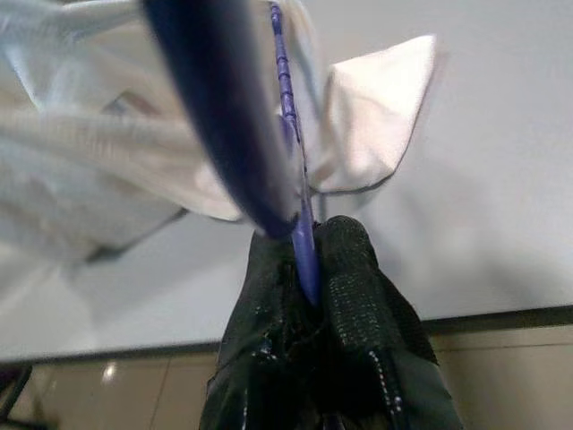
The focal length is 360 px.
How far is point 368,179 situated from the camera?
195 mm

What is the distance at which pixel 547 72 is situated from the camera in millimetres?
208

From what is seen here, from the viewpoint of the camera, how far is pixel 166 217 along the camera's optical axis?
0.258m

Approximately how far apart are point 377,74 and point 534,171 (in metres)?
0.127

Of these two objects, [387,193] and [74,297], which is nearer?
[387,193]

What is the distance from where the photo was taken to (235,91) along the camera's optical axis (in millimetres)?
62

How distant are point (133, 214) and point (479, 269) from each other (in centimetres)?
20.9

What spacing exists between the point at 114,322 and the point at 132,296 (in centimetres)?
1.8

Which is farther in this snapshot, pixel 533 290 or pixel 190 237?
pixel 190 237

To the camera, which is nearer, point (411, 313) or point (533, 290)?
point (411, 313)

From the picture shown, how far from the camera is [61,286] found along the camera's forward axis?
283 mm

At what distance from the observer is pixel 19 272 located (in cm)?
32.6

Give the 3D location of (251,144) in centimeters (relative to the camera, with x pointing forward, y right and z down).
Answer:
(6.9, -0.7, -1.3)

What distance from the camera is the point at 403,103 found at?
23.2 cm

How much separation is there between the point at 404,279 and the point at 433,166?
68mm

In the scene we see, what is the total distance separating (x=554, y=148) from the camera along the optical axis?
17.4cm

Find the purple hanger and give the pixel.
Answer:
(292,124)

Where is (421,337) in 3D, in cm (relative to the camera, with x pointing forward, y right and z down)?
(6.0, 2.2, 2.1)
